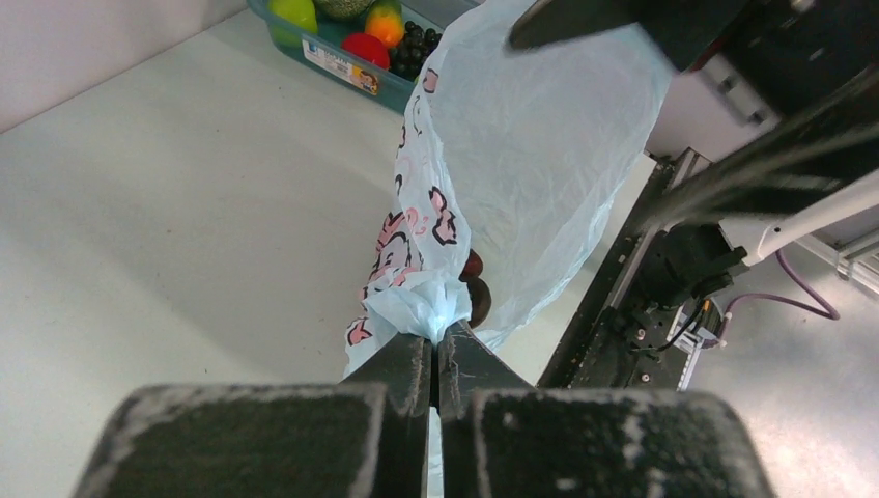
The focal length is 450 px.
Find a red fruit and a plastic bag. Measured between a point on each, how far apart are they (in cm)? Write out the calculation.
Red fruit: pixel (364, 46), depth ≈ 64.1 cm
Plastic bag: pixel (587, 92), depth ≈ 22.0 cm
Difference in the image plane ≈ 28.4 cm
Depth difference = 64.1 − 22.0 = 42.1 cm
Distance = √(difference in the image plane² + depth difference²) = √(28.4² + 42.1²) = 50.8 cm
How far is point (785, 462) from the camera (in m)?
0.54
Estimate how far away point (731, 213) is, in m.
0.17
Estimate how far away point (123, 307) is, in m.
0.47
